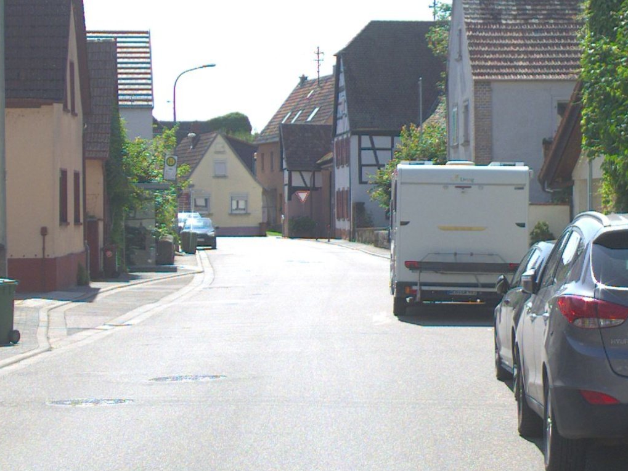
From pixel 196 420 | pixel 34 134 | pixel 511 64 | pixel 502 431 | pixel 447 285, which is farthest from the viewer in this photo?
pixel 511 64

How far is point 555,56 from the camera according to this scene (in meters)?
66.3

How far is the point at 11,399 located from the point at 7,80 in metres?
29.9

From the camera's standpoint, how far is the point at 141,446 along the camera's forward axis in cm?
1548

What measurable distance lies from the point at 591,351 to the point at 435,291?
2334cm

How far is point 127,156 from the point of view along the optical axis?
60.7 metres

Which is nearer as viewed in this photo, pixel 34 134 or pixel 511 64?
pixel 34 134

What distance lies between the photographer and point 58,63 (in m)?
49.8

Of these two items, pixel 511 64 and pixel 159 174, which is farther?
pixel 159 174

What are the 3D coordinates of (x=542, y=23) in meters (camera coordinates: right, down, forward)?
(7.25, -6.70, 67.32)

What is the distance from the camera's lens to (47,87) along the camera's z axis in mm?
49235

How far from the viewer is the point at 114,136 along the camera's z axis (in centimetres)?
6075

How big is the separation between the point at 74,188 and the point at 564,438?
3735cm

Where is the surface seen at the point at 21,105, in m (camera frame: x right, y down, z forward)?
(-5.91, -2.60, 42.63)

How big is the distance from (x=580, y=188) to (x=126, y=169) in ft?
42.7

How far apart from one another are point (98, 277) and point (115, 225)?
6.05 metres

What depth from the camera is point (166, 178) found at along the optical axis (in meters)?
72.2

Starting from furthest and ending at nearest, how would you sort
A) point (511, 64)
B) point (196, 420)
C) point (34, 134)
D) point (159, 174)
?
point (159, 174)
point (511, 64)
point (34, 134)
point (196, 420)

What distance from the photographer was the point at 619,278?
493 inches

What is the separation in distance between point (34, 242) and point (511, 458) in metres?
35.9

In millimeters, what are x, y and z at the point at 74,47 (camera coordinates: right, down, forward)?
(-5693, -4432, 50230)

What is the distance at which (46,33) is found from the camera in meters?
50.4

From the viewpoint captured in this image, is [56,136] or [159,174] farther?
[159,174]
